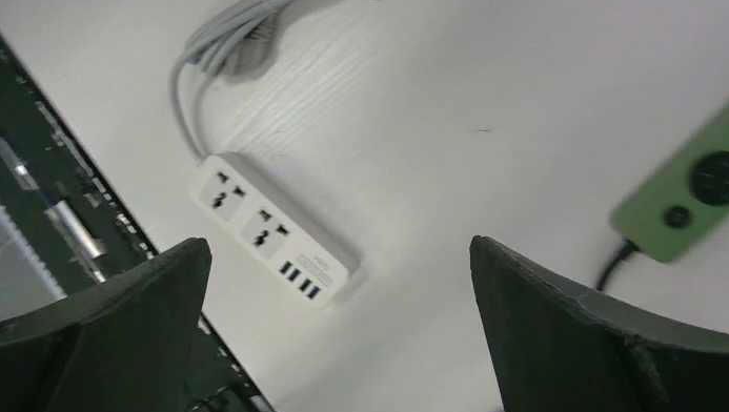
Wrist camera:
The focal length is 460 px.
- distance from camera to the spot at pixel column 585, row 332: 0.081m
- distance from camera to the spot at pixel column 589, row 237: 0.360m
- distance from camera to the spot at pixel column 693, row 329: 0.080m
- distance from camera to the spot at pixel column 437, row 212: 0.379m
